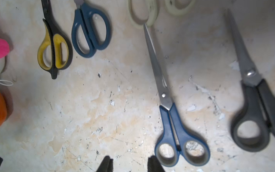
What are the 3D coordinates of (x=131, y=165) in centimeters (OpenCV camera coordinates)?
(-1.0, 11.4, 19.8)

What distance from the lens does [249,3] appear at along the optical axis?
141 mm

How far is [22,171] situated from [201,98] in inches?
16.96

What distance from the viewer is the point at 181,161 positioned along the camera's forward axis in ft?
0.581

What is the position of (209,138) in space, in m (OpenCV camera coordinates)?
(0.085, 0.059, 0.165)

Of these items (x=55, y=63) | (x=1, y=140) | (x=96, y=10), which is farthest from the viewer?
(x=1, y=140)

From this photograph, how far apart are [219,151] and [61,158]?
271mm

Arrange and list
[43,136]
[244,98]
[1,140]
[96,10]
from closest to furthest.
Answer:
[244,98] < [96,10] < [43,136] < [1,140]

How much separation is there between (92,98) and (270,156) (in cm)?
22.5

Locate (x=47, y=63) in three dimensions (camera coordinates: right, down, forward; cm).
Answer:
(-16.9, -3.9, 22.5)

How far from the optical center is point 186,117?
16.9cm

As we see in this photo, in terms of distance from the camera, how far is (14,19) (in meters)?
0.238

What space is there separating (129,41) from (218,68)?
108 millimetres

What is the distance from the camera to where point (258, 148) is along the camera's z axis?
148 mm

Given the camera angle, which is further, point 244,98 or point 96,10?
point 96,10

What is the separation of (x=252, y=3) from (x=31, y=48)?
1.085 feet

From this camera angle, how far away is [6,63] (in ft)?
0.851

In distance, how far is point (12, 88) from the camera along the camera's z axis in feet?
0.865

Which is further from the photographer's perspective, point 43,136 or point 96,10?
point 43,136

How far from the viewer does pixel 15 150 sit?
0.953ft

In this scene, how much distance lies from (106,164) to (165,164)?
0.126 m

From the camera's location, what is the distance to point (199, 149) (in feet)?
0.554

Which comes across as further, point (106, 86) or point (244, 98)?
point (106, 86)
